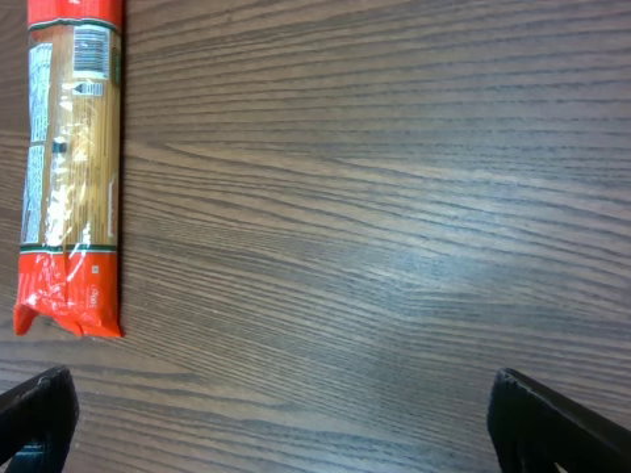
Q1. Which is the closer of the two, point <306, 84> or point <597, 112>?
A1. point <597, 112>

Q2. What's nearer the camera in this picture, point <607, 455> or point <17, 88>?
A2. point <607, 455>

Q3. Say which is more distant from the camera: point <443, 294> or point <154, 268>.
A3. point <154, 268>

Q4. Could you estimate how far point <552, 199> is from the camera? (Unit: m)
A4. 0.249 m

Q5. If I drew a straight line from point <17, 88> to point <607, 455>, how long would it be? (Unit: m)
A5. 0.485 m

